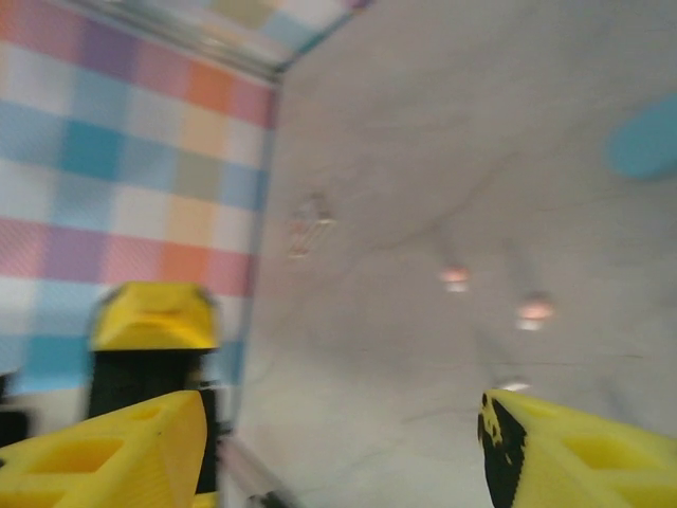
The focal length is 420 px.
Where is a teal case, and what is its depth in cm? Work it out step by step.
Location: (645, 143)
Endpoints: (642, 109), (642, 178)
Apparent span = 178 - 109 = 69 px
Physical span ≈ 4.5 cm
Distance from the camera = focal length * physical span / apparent span = 420 * 4.5 / 69 = 27.4 cm
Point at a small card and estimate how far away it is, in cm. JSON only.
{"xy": [308, 227], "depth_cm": 60.9}
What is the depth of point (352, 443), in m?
0.49
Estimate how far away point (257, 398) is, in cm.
70.6
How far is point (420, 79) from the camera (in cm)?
47.9
